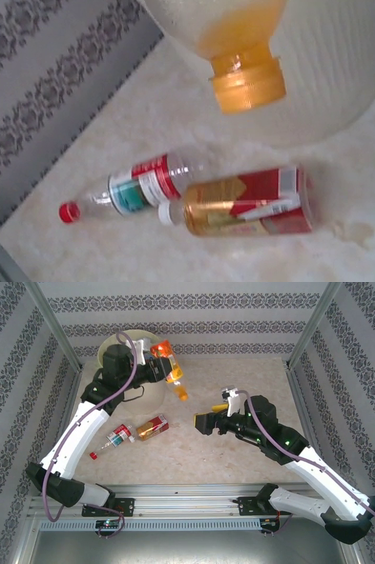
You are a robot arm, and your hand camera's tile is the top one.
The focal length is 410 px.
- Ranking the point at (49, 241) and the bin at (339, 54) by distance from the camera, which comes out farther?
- The point at (49, 241)
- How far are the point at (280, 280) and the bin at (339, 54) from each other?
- Around 24.4cm
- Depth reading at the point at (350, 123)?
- Around 51.5cm
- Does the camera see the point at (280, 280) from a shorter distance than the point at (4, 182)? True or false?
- True
